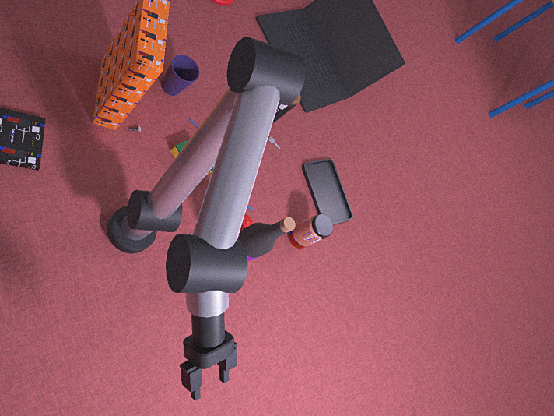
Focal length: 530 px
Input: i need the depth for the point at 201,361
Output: 0.80 metres
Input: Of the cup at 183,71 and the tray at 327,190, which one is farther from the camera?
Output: the tray
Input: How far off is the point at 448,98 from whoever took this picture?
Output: 2.26 metres
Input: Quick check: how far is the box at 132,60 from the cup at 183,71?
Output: 0.36 metres
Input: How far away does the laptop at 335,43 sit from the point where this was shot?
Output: 1.85 metres
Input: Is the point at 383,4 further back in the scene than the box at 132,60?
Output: yes
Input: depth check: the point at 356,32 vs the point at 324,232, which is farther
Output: the point at 356,32
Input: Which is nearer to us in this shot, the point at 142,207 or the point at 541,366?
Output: the point at 142,207
